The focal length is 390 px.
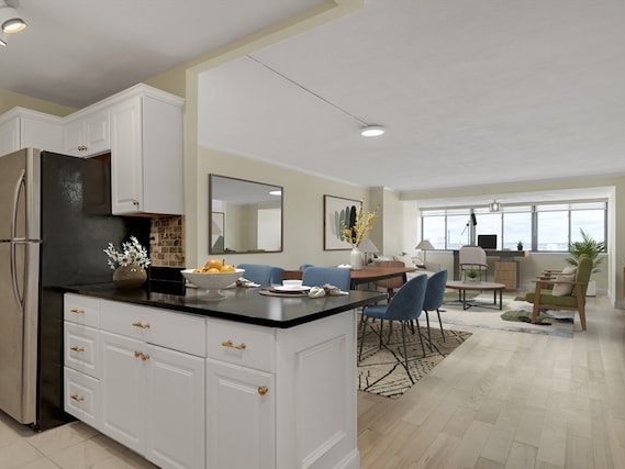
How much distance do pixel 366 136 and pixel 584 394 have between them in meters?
3.23

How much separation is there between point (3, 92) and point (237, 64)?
202 centimetres

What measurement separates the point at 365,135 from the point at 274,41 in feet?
7.57

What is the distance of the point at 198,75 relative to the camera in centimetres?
286

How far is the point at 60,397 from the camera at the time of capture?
7.97 feet

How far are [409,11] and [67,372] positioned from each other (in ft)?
9.64

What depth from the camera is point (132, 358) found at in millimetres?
1986

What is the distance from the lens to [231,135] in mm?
4618

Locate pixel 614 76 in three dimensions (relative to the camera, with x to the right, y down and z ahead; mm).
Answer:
(2255, -1182, 2938)

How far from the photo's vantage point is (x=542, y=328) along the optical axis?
5114 mm

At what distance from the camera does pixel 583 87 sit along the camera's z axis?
10.3 ft

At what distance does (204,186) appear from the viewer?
197 inches

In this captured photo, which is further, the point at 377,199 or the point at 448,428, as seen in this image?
the point at 377,199

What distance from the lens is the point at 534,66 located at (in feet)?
9.09

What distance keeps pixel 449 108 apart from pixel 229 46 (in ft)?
7.07

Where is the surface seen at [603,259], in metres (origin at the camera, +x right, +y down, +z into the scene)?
(6.54, 0.57, 8.84)

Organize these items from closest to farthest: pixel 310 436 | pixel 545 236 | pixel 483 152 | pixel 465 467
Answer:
1. pixel 310 436
2. pixel 465 467
3. pixel 483 152
4. pixel 545 236

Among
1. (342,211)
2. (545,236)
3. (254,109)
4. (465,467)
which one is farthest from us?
(545,236)

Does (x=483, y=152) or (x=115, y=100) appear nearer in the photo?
(x=115, y=100)

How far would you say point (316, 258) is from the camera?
7.15 meters

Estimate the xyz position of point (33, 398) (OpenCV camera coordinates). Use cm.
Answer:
(-169, 99, 233)

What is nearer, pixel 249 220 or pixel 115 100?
pixel 115 100

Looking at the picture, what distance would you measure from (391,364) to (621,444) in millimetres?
1730
